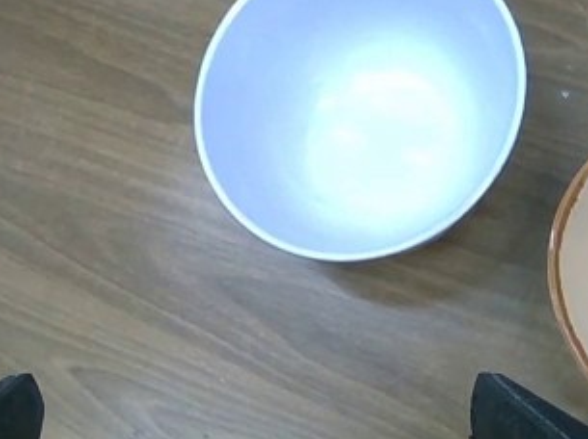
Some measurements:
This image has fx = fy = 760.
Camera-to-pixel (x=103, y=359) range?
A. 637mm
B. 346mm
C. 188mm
B
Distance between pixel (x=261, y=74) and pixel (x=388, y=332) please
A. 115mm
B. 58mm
A
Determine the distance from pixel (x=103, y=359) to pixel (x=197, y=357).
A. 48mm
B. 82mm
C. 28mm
A
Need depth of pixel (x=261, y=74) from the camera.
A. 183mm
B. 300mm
B
